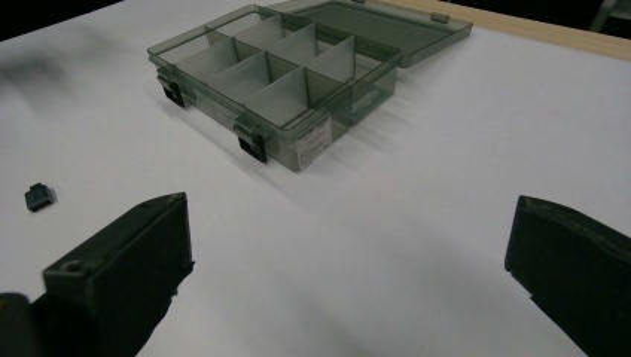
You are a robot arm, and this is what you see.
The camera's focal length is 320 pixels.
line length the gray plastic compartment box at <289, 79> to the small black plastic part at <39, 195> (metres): 0.205
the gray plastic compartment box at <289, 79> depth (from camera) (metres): 0.249
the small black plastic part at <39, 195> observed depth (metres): 0.237
